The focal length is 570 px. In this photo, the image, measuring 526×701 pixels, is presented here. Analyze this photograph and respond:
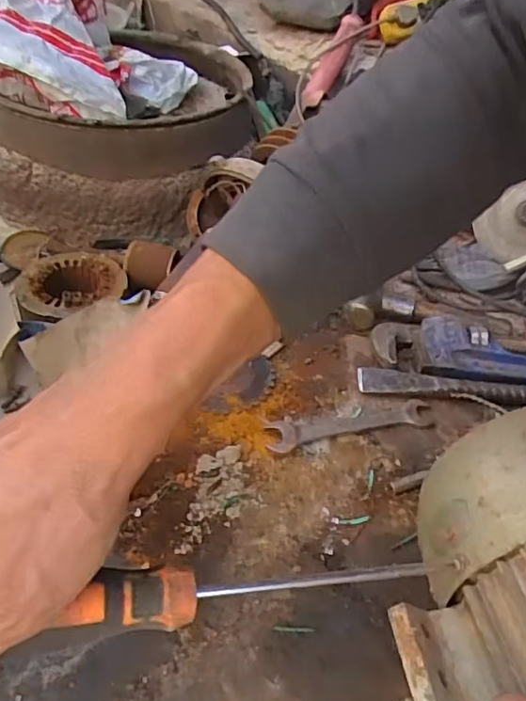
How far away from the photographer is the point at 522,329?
0.709m

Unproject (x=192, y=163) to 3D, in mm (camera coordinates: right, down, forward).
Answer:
(-98, -261, 794)

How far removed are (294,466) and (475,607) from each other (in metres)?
0.250

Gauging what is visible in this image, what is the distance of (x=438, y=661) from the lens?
305 mm

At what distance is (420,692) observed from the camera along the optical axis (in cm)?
29.1

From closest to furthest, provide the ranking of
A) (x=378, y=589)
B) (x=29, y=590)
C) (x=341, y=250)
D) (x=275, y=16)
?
(x=29, y=590), (x=341, y=250), (x=378, y=589), (x=275, y=16)

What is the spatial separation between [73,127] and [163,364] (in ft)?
2.051

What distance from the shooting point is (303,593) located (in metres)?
0.449

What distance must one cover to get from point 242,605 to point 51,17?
2.523 feet

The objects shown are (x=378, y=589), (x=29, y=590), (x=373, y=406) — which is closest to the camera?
(x=29, y=590)

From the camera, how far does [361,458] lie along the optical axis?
557 mm

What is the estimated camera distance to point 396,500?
52.0cm

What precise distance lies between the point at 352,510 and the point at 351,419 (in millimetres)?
108

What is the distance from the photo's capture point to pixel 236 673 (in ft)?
1.346

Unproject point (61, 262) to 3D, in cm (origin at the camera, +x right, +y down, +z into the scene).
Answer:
(-23.7, -10.4, 67.9)

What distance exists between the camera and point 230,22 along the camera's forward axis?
3.985 ft

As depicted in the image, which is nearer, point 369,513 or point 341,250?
point 341,250

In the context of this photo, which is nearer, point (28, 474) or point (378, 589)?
point (28, 474)

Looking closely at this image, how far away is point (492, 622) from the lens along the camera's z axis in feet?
0.979

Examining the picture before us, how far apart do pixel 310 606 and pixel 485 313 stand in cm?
41.7

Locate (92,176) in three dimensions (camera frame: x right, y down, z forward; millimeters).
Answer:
(-229, -234, 771)

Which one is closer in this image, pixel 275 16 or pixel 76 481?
pixel 76 481

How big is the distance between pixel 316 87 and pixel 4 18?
1.523 feet
